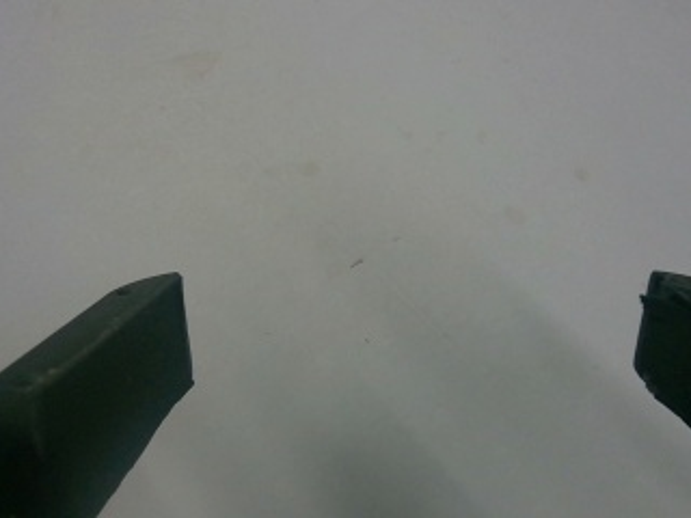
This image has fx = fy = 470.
<question>What is the Euclidean distance between the surface at (607,285) and the surface at (614,311) in centimeters? No need to be exact. Digits only.</question>
<answer>1</answer>
<question>Distance of the surface at (11,309) from the lens in centimeters? No need to be exact. Digits only.</question>
<answer>16</answer>
<question>How far off is the surface at (594,212) from whoever took this picture in centimeters? No need to be exact. Digits only.</question>
<answer>19</answer>
<question>Depth to the surface at (504,443), please. I need it in centimeters. No need to be exact. Digits only.</question>
<answer>14</answer>
